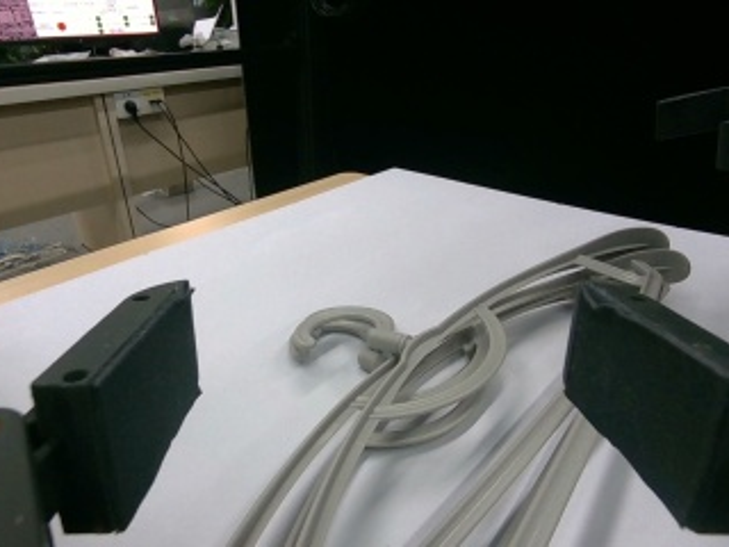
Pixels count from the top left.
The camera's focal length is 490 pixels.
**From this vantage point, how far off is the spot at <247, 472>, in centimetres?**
Looks like 24.7cm.

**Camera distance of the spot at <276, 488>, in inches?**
9.0in, roughly.

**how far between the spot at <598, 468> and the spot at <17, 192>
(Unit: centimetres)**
Roughly 175.2cm in a straight line.

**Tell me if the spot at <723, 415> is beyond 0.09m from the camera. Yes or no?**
no

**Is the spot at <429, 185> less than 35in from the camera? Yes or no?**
yes

